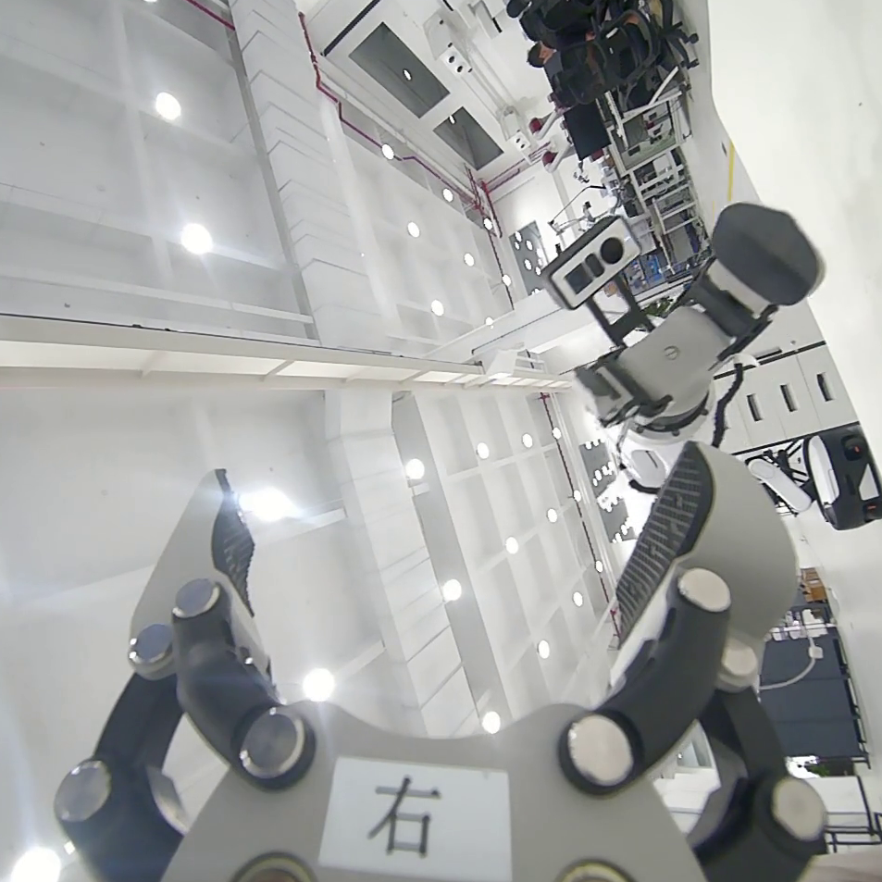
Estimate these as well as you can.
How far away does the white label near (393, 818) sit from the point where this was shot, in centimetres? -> From the lens, the white label near (393, 818) is about 5.3 cm away.
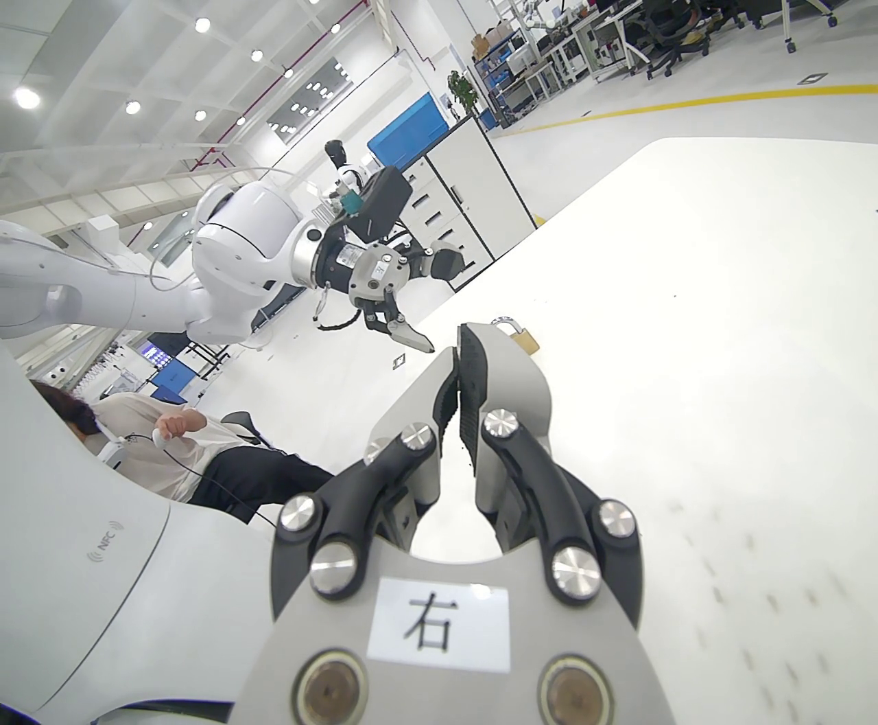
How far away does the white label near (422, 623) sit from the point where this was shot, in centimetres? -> From the lens, the white label near (422, 623) is about 5.2 cm away.
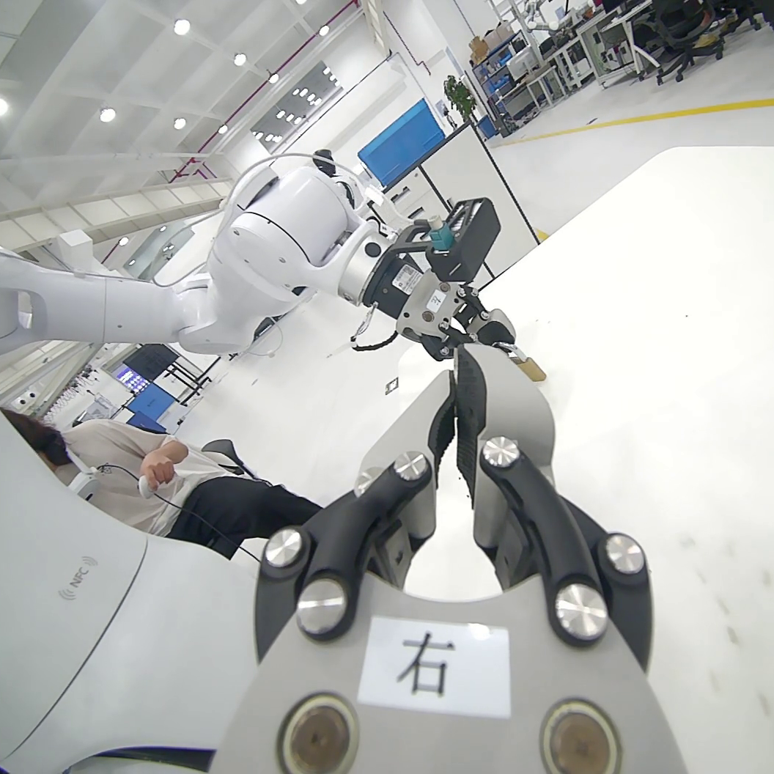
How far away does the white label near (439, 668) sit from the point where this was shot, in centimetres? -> From the lens, the white label near (439, 668) is about 5.3 cm away.
